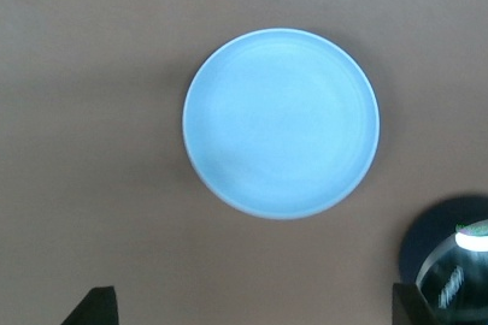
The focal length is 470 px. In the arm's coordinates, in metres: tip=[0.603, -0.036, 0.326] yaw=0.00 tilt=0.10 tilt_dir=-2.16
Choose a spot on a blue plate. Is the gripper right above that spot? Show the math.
Blue plate: pixel (281, 114)
Going straight down, the gripper lands at: (290, 116)
Offset right in the image ≈ -0.010 m
Offset up in the image ≈ 0.002 m
Image right, in the arm's axes = (cos(yaw), sin(yaw)) = (cos(0.00), sin(0.00)) = (1.000, 0.000)
Image up, in the arm's axes = (-sin(yaw), cos(yaw)) = (0.000, 1.000)
Move = offset right * image right + offset up * image up = -0.010 * (1.000, 0.000) + 0.002 * (0.000, 1.000) = (-0.010, 0.002) m
Goal = tip + move = (0.603, -0.036) + (-0.010, 0.002) = (0.593, -0.034) m
Distance to move = sqrt((-0.010)^2 + 0.002^2) = 0.010 m
Lined up (within 0.02 m)? 0.010 < 0.02, so yes
